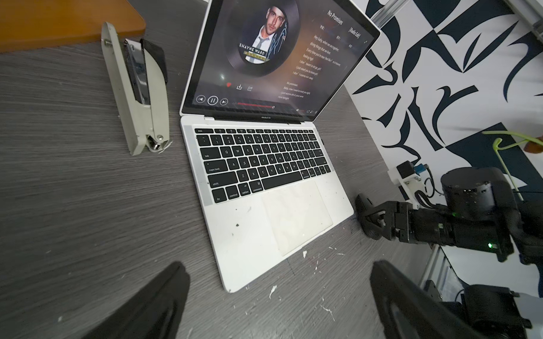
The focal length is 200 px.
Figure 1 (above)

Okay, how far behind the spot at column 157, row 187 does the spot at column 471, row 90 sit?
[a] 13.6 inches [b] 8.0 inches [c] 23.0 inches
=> a
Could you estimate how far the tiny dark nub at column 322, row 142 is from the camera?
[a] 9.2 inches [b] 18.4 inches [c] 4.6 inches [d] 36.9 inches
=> b
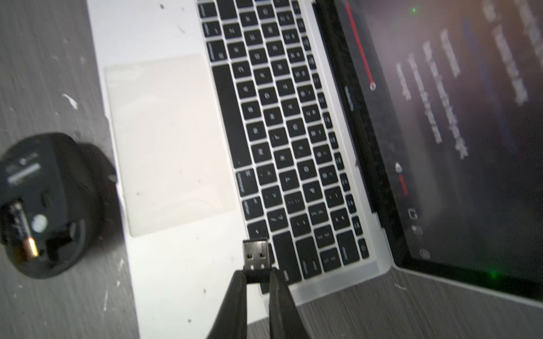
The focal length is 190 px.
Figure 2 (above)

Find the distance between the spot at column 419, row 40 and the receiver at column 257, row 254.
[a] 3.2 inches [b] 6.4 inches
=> b
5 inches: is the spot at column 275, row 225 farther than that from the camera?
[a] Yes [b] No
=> a
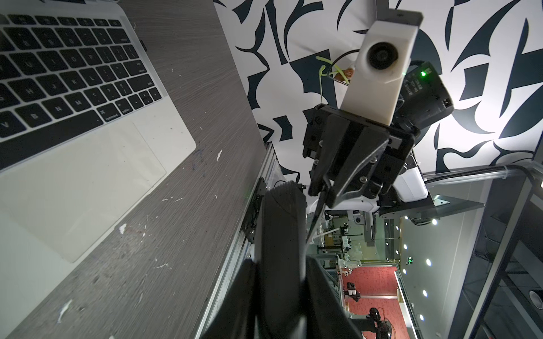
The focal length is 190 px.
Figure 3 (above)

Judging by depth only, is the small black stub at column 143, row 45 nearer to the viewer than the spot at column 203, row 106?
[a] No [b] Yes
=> b
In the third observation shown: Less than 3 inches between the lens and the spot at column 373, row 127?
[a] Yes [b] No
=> b
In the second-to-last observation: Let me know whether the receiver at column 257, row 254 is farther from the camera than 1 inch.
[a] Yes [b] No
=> a
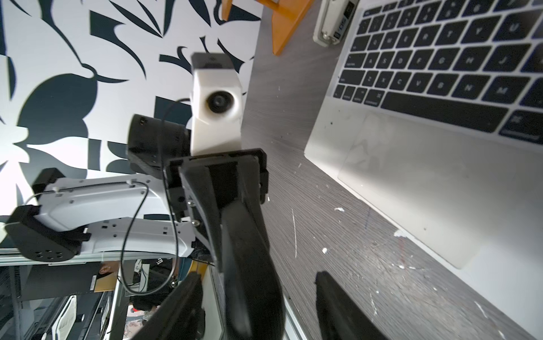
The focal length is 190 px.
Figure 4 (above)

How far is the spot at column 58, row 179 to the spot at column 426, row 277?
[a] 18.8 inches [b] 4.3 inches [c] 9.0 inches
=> a
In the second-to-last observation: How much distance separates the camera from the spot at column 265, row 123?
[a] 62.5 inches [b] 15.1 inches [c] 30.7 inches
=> c
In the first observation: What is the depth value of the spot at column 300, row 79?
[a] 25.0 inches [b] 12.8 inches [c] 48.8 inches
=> b
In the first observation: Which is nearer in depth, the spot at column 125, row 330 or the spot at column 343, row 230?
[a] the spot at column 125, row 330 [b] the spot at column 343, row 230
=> a
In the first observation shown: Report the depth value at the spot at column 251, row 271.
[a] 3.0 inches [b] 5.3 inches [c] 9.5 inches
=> c
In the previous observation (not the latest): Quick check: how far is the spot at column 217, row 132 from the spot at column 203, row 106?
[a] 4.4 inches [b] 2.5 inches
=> b
